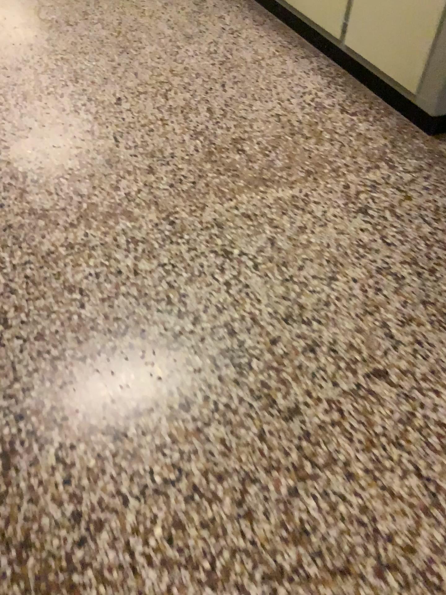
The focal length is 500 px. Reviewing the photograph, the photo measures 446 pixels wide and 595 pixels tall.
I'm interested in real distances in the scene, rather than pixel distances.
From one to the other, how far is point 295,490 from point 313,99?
201 centimetres

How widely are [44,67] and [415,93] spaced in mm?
1910

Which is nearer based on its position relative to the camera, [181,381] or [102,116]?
[181,381]

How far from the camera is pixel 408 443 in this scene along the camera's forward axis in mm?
1272

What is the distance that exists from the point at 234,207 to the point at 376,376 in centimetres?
85

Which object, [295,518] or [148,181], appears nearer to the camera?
[295,518]

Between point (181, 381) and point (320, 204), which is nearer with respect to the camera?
point (181, 381)

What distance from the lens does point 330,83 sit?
2.68 meters

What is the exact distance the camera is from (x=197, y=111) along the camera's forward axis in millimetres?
2414

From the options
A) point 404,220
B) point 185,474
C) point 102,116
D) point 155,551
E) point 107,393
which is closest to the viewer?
point 155,551

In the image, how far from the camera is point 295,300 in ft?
5.21

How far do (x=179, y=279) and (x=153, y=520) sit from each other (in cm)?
76

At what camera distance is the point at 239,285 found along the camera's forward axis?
1.62 metres

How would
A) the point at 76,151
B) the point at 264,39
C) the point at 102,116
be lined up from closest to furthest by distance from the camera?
1. the point at 76,151
2. the point at 102,116
3. the point at 264,39

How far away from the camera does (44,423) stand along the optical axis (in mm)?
1262

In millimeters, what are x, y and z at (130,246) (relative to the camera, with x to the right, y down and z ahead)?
(-319, -156, 1727)

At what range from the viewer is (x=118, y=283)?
5.26ft

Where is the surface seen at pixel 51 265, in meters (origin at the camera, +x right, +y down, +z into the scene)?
(-0.57, -0.09, 1.65)

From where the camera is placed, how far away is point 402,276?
1.68 meters

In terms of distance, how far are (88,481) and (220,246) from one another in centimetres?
89

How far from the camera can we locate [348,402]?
1.35m

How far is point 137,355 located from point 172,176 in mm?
895

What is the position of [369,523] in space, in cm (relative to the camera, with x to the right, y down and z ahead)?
(34, 53, 114)
